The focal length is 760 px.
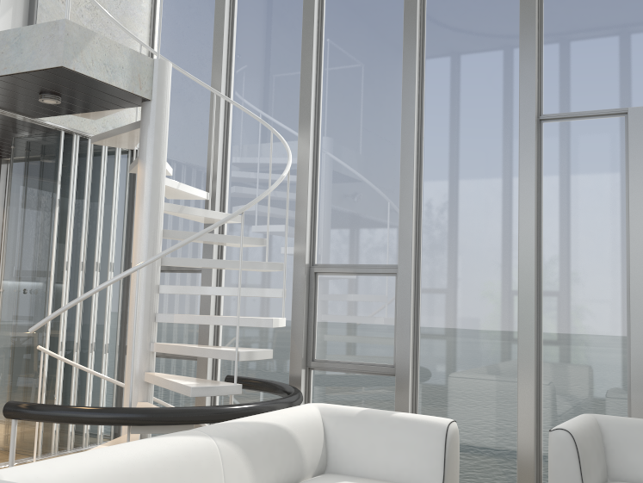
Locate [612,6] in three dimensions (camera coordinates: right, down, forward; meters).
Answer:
(2.06, -1.67, 5.39)

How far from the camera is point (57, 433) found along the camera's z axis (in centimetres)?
630

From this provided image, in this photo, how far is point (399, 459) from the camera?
4.14m

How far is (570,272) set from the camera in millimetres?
5368

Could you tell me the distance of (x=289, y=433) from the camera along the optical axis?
401 centimetres

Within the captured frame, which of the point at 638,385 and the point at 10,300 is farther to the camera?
the point at 10,300

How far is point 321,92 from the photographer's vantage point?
6.41m

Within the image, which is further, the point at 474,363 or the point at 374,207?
the point at 374,207

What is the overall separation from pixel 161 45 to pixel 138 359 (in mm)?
3368

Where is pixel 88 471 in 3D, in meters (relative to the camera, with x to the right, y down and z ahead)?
(-0.84, 0.83, 2.77)

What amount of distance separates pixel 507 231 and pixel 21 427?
4197 mm

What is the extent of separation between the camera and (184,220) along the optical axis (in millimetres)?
6937

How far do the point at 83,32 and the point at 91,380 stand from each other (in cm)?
318

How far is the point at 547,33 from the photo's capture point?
5583 millimetres

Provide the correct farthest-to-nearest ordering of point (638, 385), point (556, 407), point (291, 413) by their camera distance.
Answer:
point (556, 407) → point (638, 385) → point (291, 413)

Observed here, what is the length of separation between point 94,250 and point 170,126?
1.35 metres

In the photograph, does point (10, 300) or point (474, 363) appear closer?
point (474, 363)

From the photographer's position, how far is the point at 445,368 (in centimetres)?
572

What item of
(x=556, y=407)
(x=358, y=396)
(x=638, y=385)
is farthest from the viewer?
(x=358, y=396)

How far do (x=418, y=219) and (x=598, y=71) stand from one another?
167 centimetres

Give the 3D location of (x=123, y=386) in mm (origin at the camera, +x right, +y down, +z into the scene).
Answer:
(-1608, 1174, 6220)

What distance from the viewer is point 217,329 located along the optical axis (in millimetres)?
6657

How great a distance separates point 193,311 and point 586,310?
3.33 metres
